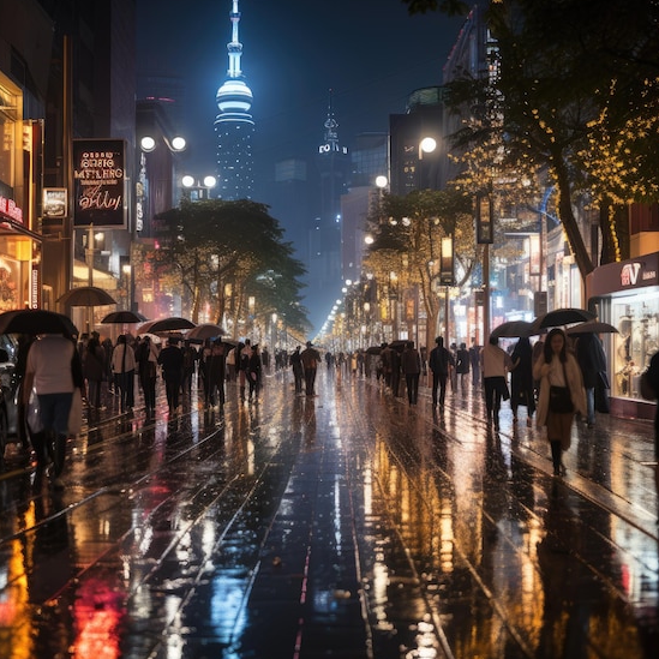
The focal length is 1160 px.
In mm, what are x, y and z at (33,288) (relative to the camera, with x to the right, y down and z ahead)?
(-10245, -1410, 39962)

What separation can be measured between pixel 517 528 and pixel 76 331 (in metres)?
8.54

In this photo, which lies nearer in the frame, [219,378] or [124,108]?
[219,378]

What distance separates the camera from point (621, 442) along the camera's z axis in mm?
20129

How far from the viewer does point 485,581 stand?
8055 millimetres

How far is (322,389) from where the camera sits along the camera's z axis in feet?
164

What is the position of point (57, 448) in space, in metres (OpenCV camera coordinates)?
(-3.34, 1.46, 14.17)

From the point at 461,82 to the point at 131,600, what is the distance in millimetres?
21948

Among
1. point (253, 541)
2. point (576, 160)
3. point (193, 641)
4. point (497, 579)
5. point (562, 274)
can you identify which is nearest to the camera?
point (193, 641)

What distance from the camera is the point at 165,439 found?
21.3 metres

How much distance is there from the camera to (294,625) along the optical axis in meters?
6.73

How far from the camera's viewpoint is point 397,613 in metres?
7.03

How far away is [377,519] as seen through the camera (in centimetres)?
1106

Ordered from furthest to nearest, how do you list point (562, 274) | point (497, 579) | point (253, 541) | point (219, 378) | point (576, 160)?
point (562, 274) > point (219, 378) > point (576, 160) > point (253, 541) > point (497, 579)

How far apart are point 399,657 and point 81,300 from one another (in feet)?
87.7

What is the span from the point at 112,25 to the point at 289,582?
231 ft

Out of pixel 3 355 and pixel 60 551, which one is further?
pixel 3 355

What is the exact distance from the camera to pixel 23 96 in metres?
39.6

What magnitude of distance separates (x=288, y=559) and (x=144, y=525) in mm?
2295

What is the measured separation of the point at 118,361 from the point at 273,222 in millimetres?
42832

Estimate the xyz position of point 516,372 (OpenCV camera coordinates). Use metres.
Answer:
(4.04, 0.93, 25.03)

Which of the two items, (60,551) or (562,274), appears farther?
(562,274)

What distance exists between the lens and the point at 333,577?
8.18 meters
